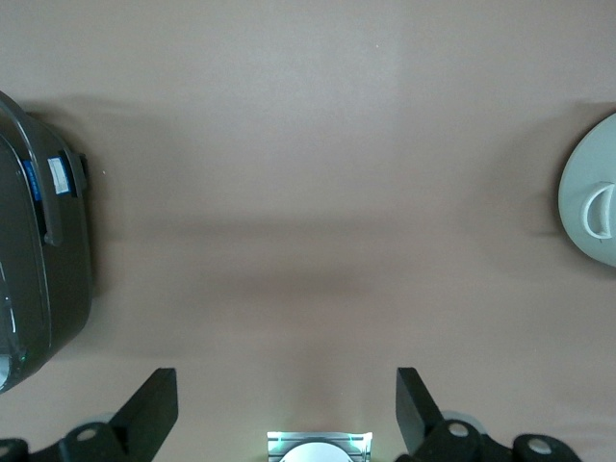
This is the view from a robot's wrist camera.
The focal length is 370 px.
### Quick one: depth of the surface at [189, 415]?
I'd estimate 67.0 centimeters.

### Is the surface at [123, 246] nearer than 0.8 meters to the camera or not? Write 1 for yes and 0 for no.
1

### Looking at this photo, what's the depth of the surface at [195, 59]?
52.2 centimeters.

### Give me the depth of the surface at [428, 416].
Its depth is about 11.4 centimeters.

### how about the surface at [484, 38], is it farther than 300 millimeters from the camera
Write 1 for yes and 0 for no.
1

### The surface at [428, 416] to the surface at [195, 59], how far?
They're about 54.6 centimeters apart.

